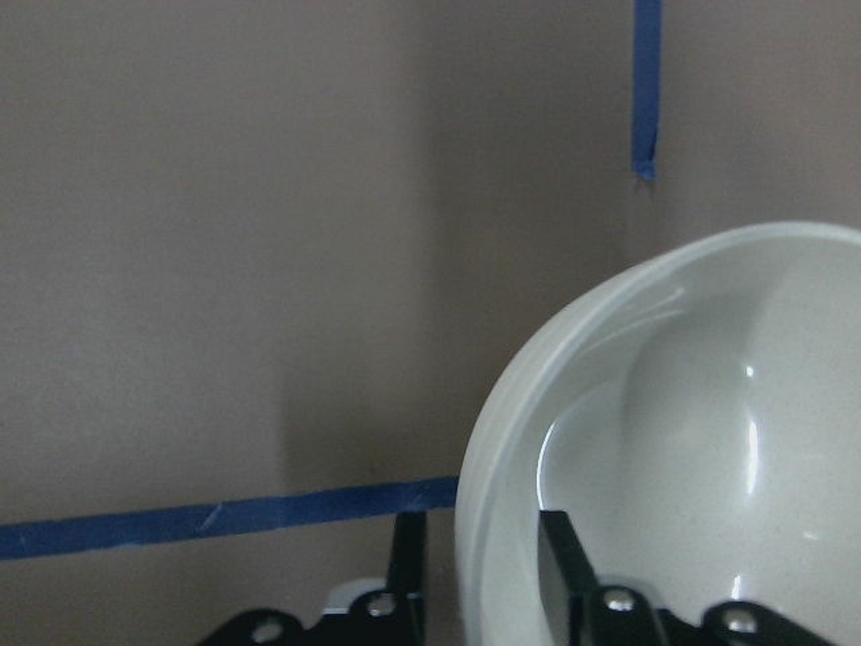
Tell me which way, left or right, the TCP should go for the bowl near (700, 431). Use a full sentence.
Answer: In the photo, the bowl near (700, 431) is found to the right of the gripper.
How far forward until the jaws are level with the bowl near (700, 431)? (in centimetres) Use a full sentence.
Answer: In the gripper's forward direction, the gap from the tips to the bowl near (700, 431) measures 5.2 centimetres.
